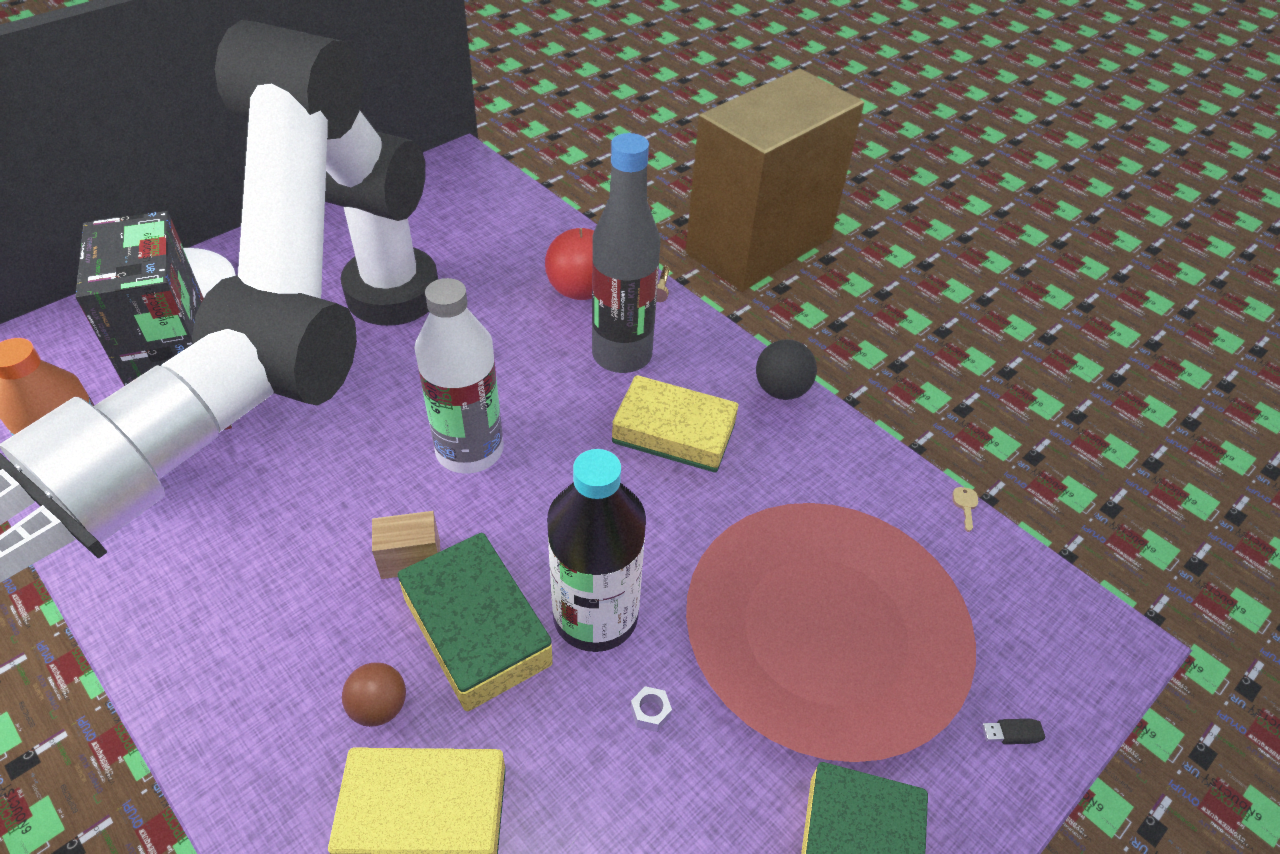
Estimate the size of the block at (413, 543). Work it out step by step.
True span ≈ 5.1 cm
Edge pixels: (372, 549), (439, 540)
Span in pixels = √((439 - 372)² + (549 - 540)²) = 68 px
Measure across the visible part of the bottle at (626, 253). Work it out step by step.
True span ≈ 5.8 cm
Edge pixels: (592, 253), (659, 253)
Span in pixels = 659 - 592 = 67 px
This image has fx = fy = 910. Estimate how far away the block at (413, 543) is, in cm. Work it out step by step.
Depth = focal length × true span / span in pixels = 910 × 5.1 / 68 = 68.2 cm
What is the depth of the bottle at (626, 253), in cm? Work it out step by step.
Depth = focal length × true span / span in pixels = 910 × 5.8 / 67 = 78.8 cm
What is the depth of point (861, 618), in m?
0.709
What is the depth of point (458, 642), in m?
0.644
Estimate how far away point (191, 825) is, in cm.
59.2
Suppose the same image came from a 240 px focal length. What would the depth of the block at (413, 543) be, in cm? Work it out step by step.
Depth = focal length × true span / span in pixels = 240 × 5.1 / 68 = 18.0 cm
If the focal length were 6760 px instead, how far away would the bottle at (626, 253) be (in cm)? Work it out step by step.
Depth = focal length × true span / span in pixels = 6760 × 5.8 / 67 = 585.2 cm
